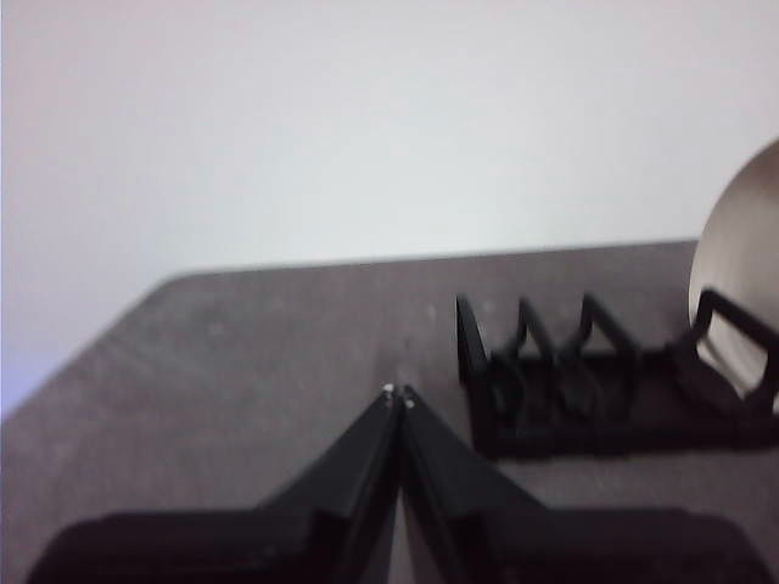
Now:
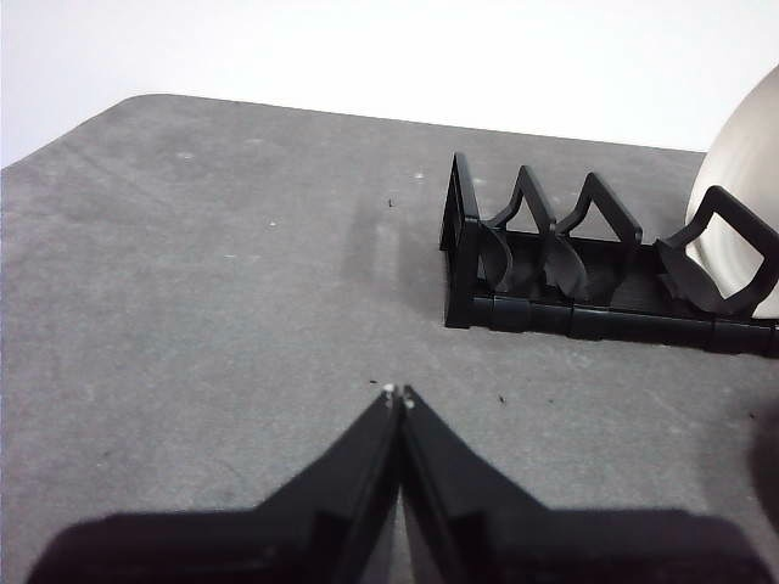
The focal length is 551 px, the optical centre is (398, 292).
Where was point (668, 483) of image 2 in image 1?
out of view
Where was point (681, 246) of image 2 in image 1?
[691, 345]
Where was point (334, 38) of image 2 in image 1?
[337, 201]
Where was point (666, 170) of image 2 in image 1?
[667, 265]
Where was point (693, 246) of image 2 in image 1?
[702, 342]
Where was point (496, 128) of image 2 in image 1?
[497, 250]
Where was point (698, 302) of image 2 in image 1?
[716, 404]
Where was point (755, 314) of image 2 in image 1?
[774, 409]
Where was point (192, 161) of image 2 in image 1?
[223, 334]
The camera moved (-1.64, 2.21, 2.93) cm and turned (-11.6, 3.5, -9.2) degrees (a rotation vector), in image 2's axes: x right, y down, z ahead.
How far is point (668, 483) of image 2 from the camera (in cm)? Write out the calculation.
Same point in image 1: out of view, so can't triangulate
Estimated depth ~ 27.0 cm
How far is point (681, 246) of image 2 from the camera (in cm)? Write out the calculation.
Same point in image 1: (691, 345)
Lens distortion: small
Without the rotation = (691, 345) rotated by (11.6, -3.5, 9.2) degrees = (644, 276)
Parallax in x = 644 - 681 = -37 px
Pixels from centre = 644 - 398 = 246 px
Depth = (focal length * move right - pixels from centre * move ahead) / parallax = (551 * (-1.64) - 246 * 2.93) / (-37) = (-903.64 - 720.78) / (-37) = -1624.42 / (-37) = 43.9 cm
